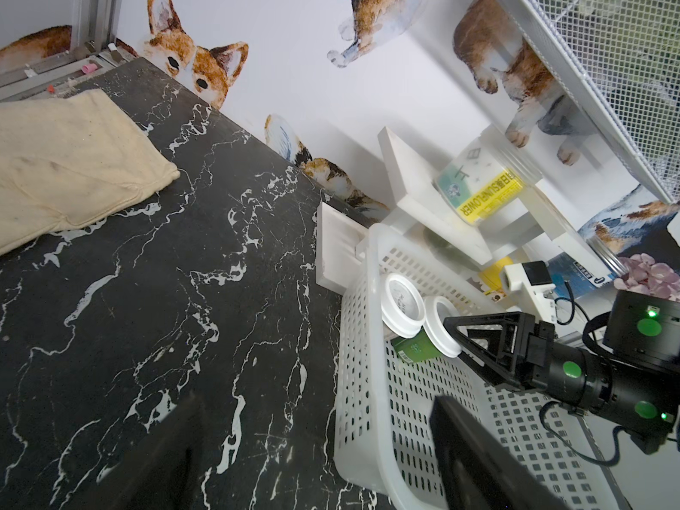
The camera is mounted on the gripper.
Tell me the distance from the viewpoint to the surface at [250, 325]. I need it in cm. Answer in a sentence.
The surface at [250, 325] is at a depth of 28.5 centimetres.
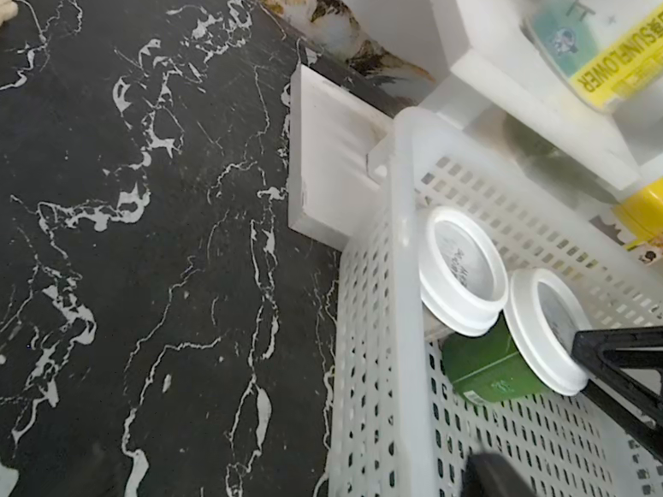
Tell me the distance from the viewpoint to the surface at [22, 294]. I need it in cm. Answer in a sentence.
The surface at [22, 294] is at a depth of 25.1 centimetres.
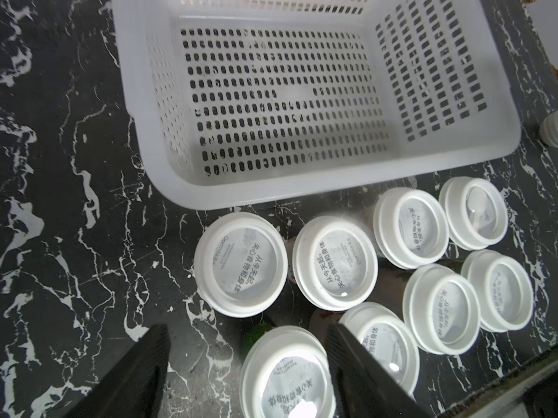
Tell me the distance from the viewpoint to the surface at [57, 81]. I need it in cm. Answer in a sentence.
The surface at [57, 81] is at a depth of 20.1 centimetres.
